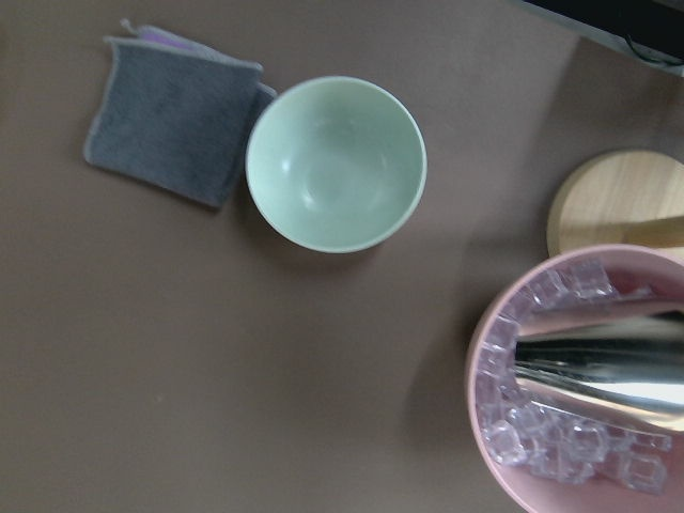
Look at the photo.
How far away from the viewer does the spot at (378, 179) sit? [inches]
16.7

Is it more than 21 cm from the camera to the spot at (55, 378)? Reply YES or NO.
YES

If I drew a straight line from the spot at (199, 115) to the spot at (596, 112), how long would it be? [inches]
13.8

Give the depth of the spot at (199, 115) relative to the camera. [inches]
16.8

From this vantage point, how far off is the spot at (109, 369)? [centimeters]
42.3

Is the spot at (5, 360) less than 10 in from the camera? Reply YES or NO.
NO

